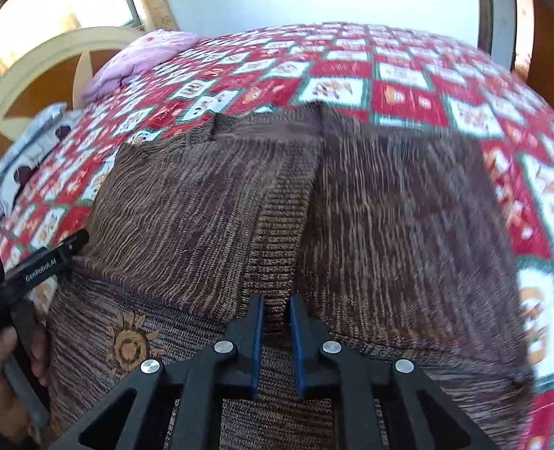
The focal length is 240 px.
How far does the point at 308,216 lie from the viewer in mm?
139

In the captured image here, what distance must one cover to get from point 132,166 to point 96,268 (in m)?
0.132

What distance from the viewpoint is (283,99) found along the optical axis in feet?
0.879

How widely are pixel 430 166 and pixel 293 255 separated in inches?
4.87

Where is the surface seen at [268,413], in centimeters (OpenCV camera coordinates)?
(-0.4, 8.7, 8.6)

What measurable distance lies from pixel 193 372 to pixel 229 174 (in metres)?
0.138

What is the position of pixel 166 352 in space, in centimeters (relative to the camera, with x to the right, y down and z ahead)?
(-6.2, 7.1, 11.0)

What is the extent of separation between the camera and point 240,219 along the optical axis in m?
0.144

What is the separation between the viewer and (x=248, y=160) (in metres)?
0.176

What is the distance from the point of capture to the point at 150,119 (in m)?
0.351

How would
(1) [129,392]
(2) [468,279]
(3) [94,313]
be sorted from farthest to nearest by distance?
(3) [94,313]
(2) [468,279]
(1) [129,392]

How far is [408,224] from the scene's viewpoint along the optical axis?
0.417ft

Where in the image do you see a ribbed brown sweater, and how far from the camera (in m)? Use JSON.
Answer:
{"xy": [201, 212], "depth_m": 0.156}

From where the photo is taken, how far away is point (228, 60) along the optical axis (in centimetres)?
49.2

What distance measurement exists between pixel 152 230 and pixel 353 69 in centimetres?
35.0

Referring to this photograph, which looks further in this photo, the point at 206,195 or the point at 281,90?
the point at 281,90

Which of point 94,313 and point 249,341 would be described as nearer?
point 249,341

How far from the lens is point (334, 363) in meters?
0.064
